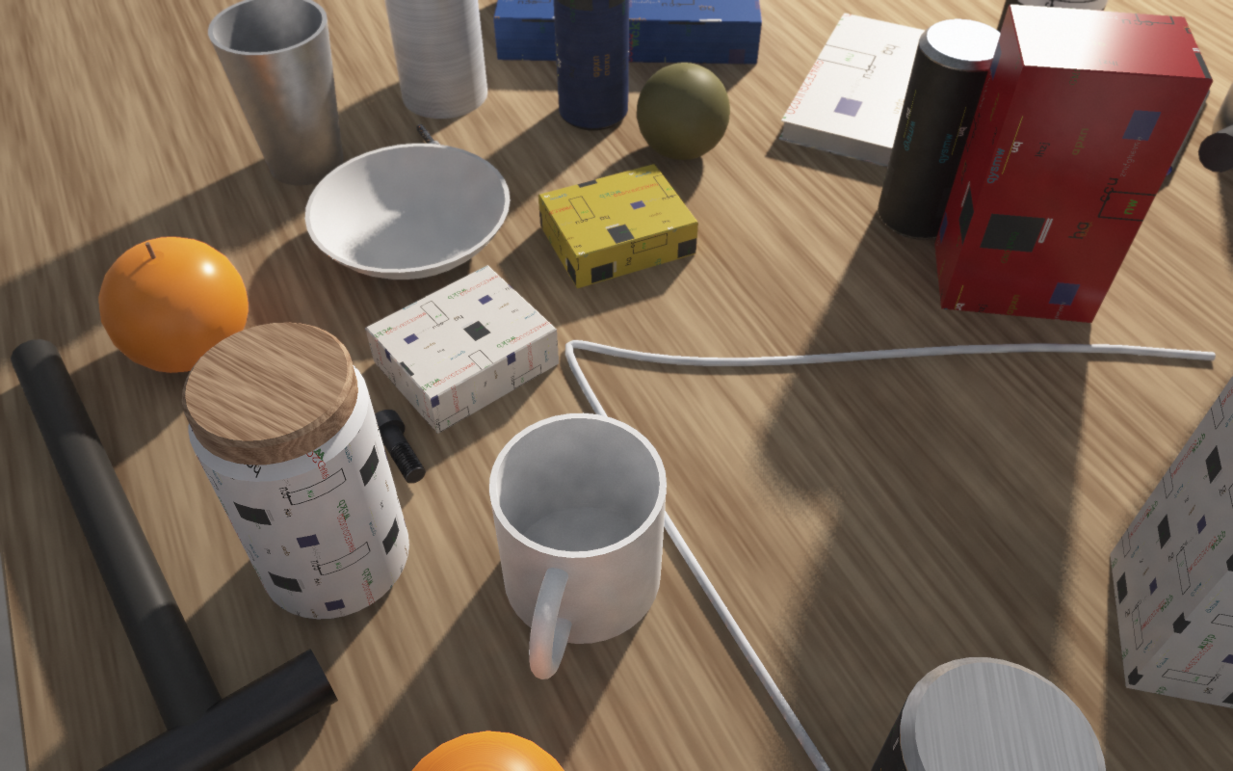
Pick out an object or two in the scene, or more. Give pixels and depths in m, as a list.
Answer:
- hammer (152, 602): 0.474 m
- bowl (407, 210): 0.695 m

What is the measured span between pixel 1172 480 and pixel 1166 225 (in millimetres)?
306

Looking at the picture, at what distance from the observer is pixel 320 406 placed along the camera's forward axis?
40.4 cm

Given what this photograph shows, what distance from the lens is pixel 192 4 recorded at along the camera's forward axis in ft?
2.91

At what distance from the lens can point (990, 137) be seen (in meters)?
0.56

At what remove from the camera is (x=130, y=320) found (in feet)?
1.81

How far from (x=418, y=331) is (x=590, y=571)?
0.21 metres

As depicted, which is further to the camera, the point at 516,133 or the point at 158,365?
the point at 516,133

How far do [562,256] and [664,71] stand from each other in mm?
156

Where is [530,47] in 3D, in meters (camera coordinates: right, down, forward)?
(-0.070, -0.273, 0.819)

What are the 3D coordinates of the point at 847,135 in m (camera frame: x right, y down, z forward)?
(0.166, -0.180, 0.731)

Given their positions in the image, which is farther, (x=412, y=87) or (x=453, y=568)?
(x=412, y=87)

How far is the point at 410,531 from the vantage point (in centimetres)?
52.9

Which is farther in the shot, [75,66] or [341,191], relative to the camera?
[75,66]

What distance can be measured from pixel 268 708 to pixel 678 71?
0.48m

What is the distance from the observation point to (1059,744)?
0.33 meters

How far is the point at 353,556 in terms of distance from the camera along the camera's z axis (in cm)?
46.1

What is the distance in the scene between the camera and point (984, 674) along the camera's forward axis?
1.140 feet
